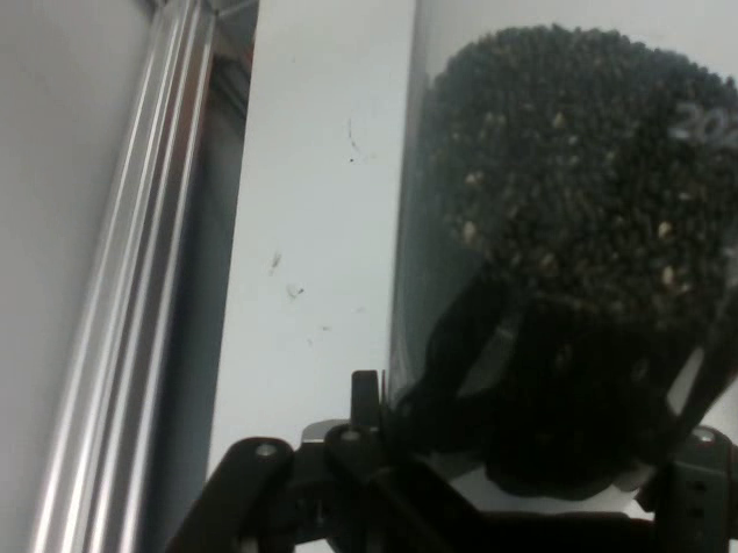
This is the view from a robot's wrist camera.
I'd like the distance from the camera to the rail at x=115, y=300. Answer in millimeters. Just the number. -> 618
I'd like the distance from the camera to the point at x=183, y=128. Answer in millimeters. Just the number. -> 789
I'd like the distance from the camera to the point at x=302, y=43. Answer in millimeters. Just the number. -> 654
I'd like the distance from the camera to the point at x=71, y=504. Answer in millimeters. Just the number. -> 494
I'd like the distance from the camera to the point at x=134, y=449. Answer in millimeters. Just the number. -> 547
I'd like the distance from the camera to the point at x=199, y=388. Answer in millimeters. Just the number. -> 656
